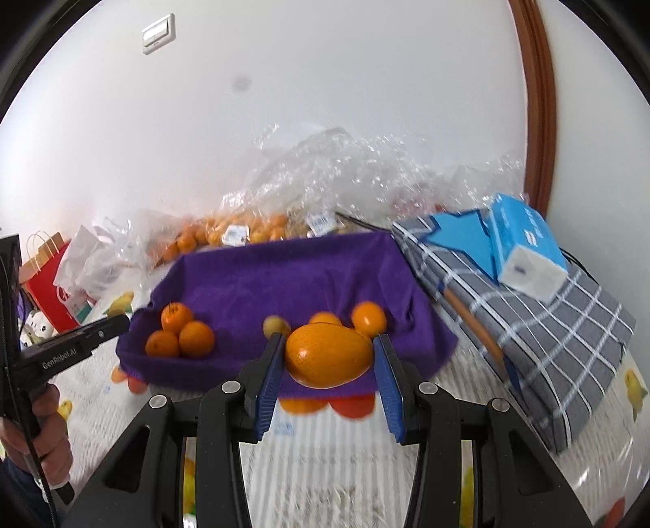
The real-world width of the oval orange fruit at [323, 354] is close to 0.039 metres.
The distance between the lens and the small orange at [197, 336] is 0.226 metres.
